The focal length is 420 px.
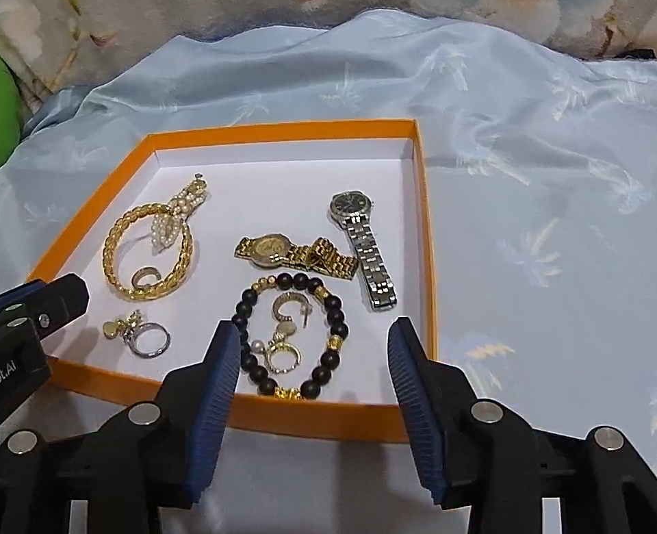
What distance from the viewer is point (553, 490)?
0.068 meters

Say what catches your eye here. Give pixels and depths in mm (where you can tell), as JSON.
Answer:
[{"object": "orange tray", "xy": [276, 128], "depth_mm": 287}, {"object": "gold watch", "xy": [272, 248], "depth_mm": 228}, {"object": "blue cloth", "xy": [619, 248], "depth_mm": 201}, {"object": "silver watch", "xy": [365, 248], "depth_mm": 219}, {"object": "black bead bracelet", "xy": [241, 309]}, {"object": "silver ring", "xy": [149, 340]}]

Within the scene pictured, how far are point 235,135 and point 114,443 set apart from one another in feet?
0.862

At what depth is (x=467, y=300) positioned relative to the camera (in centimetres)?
19.8

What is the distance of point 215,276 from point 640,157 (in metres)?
0.300

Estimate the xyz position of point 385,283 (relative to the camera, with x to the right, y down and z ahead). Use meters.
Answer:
(0.027, 0.008, 0.198)

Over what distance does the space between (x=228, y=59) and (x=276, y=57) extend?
0.048 meters

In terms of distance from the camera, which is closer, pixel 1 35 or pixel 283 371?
pixel 283 371

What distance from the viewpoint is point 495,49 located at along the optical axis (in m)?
0.292

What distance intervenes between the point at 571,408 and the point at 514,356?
0.117 ft

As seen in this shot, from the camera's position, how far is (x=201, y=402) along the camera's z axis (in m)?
0.085

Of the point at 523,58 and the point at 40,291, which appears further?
the point at 523,58

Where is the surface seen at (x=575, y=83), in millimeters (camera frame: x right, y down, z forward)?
(199, -140, 271)

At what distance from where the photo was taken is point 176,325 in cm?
20.3

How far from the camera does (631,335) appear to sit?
0.539 ft

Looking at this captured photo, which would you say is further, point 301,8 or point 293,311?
point 301,8

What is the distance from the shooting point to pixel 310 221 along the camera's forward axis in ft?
0.826

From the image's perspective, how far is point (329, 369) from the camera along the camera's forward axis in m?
0.175
